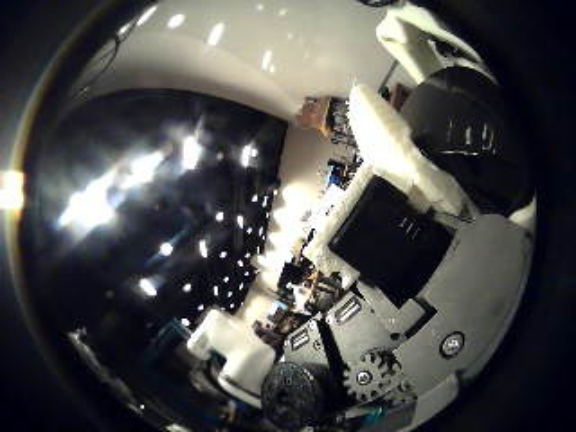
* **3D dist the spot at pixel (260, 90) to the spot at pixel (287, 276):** 10.5 feet.
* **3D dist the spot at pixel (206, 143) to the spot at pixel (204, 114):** 2.4 feet.
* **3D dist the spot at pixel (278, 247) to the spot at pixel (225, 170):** 15.6 feet.
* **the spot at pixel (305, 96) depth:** 5.5 feet.
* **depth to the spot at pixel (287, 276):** 6.9 feet.
